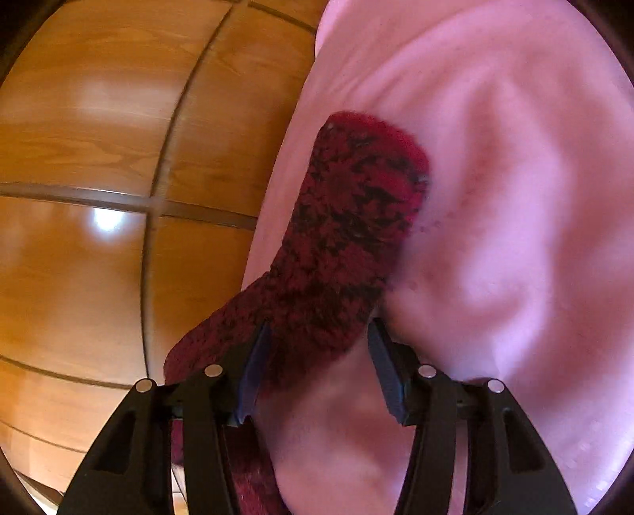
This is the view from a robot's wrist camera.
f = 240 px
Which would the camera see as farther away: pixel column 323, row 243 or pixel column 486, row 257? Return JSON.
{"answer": "pixel column 323, row 243"}

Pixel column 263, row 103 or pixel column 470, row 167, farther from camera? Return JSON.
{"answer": "pixel column 263, row 103"}

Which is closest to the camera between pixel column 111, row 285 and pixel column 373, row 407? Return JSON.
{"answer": "pixel column 373, row 407"}

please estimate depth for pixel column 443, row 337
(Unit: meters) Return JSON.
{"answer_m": 0.081}

